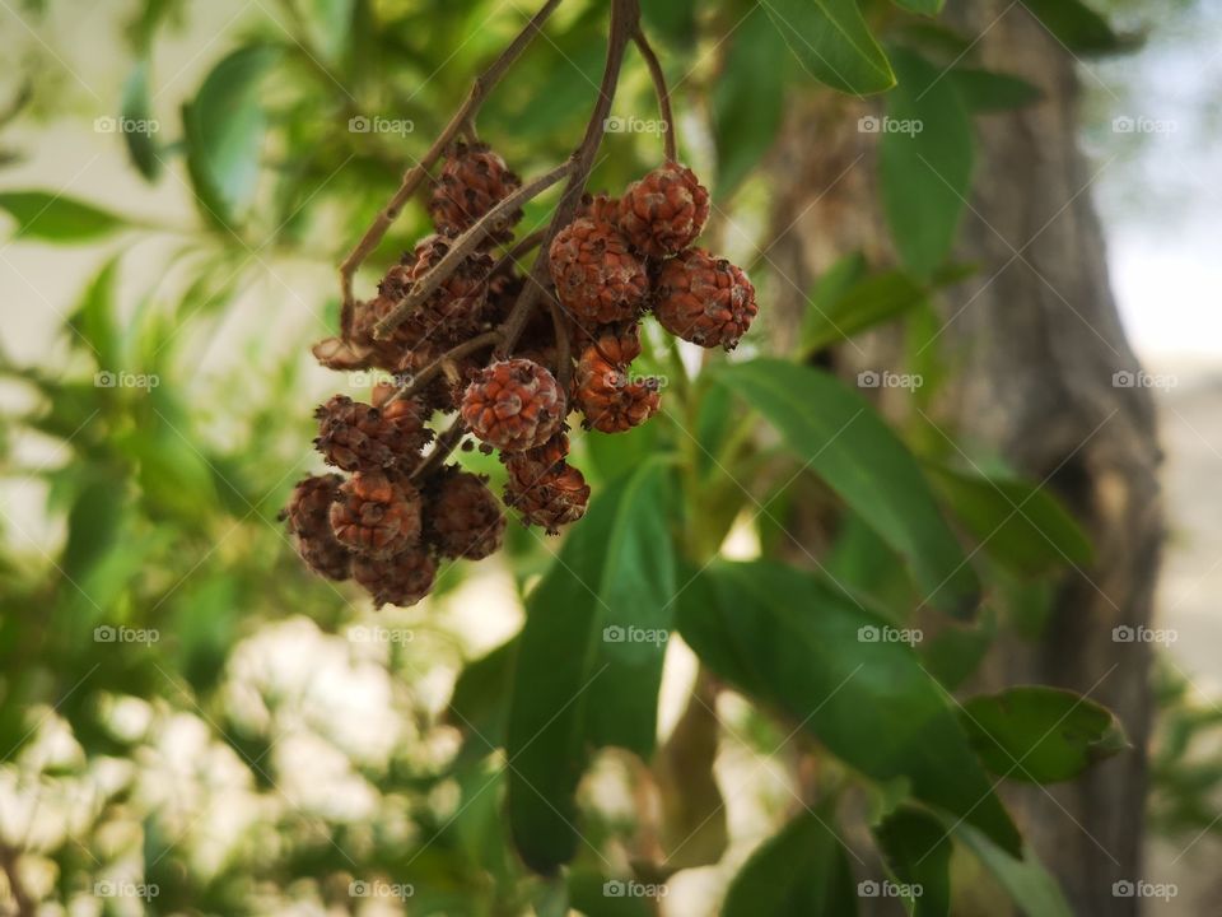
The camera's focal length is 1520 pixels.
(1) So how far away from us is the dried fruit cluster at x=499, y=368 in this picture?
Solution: approximately 13.7 centimeters
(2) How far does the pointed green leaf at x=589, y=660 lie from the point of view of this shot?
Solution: approximately 19.7 centimeters
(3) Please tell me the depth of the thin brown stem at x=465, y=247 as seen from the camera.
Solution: approximately 13.7 centimeters
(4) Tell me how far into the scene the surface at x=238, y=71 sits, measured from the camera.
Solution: approximately 23.3 centimeters
